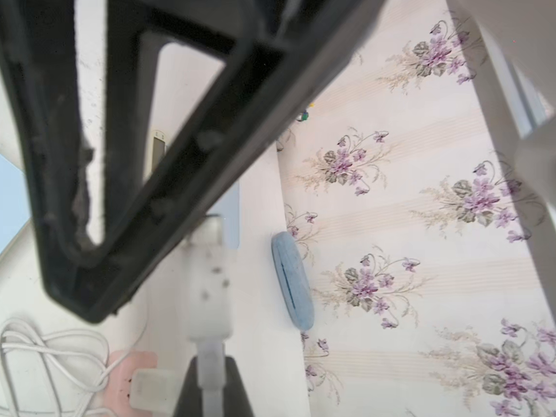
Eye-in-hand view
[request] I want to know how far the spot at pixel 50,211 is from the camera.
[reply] 2.2 inches
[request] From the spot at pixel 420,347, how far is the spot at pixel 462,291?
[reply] 3.9 inches
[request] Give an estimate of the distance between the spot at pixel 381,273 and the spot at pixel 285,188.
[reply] 9.2 inches
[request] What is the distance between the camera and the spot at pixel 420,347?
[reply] 22.5 inches
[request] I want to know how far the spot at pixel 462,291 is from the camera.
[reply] 22.0 inches
